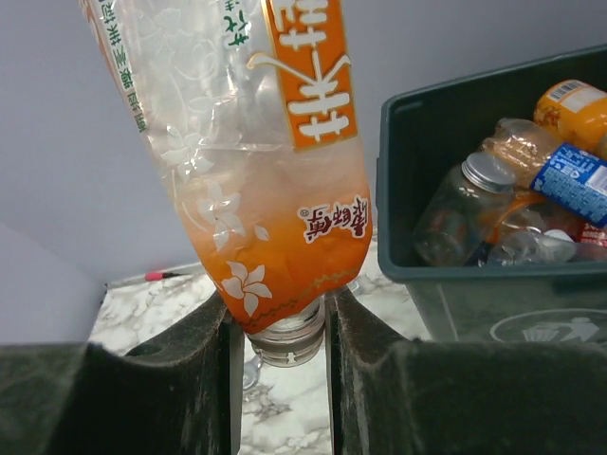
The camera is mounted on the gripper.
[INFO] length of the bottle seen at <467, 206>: 13 centimeters
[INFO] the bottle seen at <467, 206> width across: 7 centimeters
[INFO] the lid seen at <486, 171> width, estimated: 5 centimeters
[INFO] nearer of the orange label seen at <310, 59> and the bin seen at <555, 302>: the orange label
